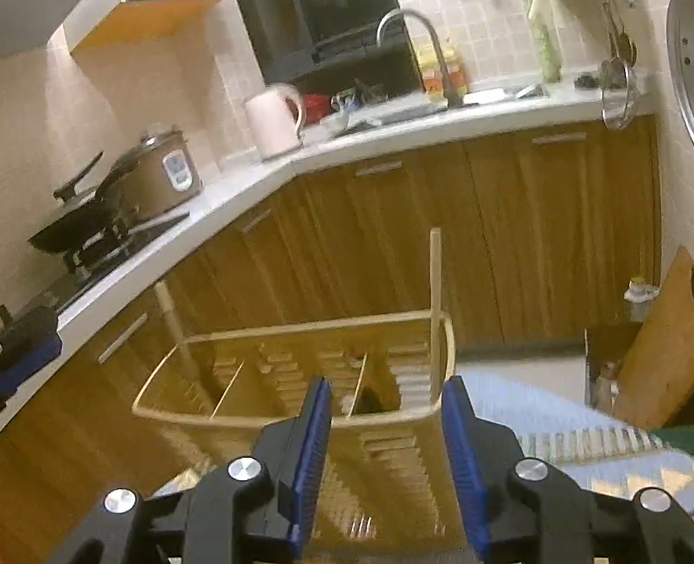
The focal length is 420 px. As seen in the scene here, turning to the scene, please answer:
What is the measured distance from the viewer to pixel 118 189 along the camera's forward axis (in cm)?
92.2

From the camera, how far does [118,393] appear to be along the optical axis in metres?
0.690

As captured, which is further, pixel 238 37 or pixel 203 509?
pixel 238 37

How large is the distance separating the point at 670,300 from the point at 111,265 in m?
1.261

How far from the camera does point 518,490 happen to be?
0.072 m

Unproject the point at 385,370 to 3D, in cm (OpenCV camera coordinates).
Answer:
(2.2, 5.2, 24.2)

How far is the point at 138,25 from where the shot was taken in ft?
3.887

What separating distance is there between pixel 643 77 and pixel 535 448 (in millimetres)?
922

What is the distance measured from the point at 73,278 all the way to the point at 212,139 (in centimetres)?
104.4

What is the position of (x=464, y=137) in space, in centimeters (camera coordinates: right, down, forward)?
(30.0, -37.9, 102.0)

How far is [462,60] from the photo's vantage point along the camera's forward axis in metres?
1.402

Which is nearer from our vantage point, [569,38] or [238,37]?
[569,38]

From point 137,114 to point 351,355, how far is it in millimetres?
1546

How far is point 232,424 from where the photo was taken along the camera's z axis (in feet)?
0.632

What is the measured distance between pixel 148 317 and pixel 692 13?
1089 millimetres

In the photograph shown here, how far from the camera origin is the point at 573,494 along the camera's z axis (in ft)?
0.219

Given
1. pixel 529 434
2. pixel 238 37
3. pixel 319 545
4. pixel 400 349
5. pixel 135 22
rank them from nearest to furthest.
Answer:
pixel 400 349 → pixel 319 545 → pixel 529 434 → pixel 135 22 → pixel 238 37

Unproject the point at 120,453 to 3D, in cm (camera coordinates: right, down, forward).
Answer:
(-44.0, 32.0, 66.8)

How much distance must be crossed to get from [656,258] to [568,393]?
488 millimetres

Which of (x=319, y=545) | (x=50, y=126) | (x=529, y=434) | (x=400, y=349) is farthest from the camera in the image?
(x=50, y=126)

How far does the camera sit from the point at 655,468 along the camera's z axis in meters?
0.214

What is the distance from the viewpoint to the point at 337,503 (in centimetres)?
21.6
